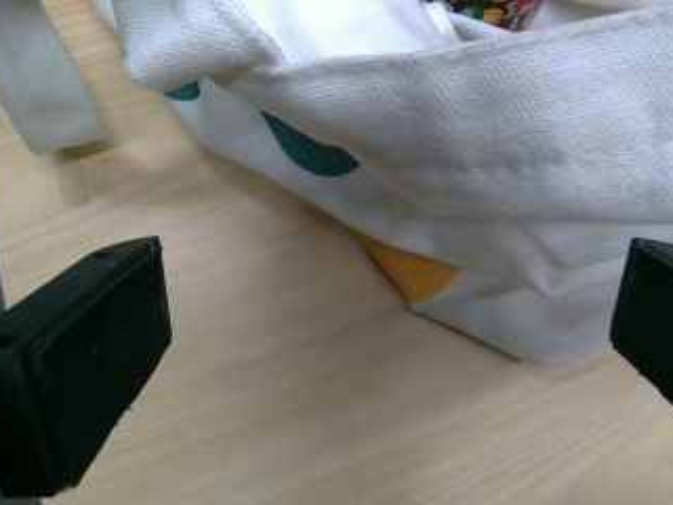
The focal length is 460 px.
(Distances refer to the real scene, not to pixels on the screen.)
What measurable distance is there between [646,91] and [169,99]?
16.1cm

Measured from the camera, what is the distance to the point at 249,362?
160mm

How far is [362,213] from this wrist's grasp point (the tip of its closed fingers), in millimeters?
33

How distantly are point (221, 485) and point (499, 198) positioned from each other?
0.412ft

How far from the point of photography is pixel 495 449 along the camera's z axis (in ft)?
0.492

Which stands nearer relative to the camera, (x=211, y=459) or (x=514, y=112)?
(x=514, y=112)

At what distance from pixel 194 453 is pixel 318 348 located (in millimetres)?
53

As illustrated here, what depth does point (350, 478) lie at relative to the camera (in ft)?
0.488

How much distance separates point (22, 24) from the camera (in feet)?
0.445

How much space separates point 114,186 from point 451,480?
6.37 inches

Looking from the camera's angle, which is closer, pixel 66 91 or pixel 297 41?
pixel 297 41

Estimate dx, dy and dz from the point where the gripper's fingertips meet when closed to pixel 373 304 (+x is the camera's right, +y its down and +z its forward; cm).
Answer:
(-0.2, 1.7, 5.4)

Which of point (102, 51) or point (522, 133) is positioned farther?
point (102, 51)

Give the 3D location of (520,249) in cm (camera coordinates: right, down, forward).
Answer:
(4.8, -0.1, 11.6)

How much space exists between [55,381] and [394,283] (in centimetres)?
11.4

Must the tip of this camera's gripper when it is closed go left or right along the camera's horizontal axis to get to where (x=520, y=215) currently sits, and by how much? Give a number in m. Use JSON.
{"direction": "right", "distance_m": 0.023}

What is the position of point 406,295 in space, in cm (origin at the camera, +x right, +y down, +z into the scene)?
(2.5, 1.5, 15.7)

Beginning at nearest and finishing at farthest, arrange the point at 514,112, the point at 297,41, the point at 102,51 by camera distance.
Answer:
1. the point at 514,112
2. the point at 297,41
3. the point at 102,51

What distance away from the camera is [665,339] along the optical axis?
0.252 feet

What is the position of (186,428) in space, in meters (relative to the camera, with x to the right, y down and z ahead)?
(-0.050, 0.059, 0.154)

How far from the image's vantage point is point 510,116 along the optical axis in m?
0.080

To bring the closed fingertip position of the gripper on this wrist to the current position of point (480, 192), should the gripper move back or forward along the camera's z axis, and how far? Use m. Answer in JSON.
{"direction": "back", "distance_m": 0.020}

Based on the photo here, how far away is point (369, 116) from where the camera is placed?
85 mm

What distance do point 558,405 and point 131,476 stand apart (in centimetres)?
14.5

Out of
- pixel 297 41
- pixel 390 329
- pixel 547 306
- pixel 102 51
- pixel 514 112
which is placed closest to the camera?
pixel 514 112

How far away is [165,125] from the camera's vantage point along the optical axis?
18.6 centimetres

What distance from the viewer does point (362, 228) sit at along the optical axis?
142mm
